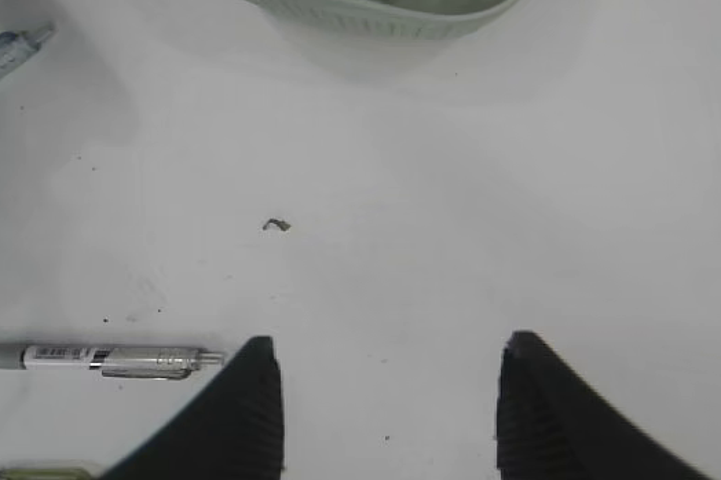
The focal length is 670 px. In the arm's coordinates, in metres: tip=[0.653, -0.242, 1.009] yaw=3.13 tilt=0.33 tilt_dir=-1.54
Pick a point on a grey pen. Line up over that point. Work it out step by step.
Grey pen: pixel (152, 362)
Going straight down, the gripper lands at: (383, 219)
Gap right in the picture ≈ -0.113 m
Gap up in the picture ≈ -0.068 m
Picture right, in the arm's axes = (cos(yaw), sin(yaw)) = (cos(3.13), sin(3.13)) = (-1.000, 0.012)
Picture up, in the arm's axes = (-sin(yaw), cos(yaw)) = (-0.012, -1.000)
Move = gap right * picture right + gap up * picture up = -0.113 * (-1.000, 0.012) + (-0.068) * (-0.012, -1.000) = (0.114, 0.067) m
Goal = tip + move = (0.653, -0.242) + (0.114, 0.067) = (0.767, -0.175) m
Distance to move = sqrt(0.114^2 + 0.067^2) = 0.132 m
Lined up before moving (within 0.02 m)? 0.132 >= 0.02, so no
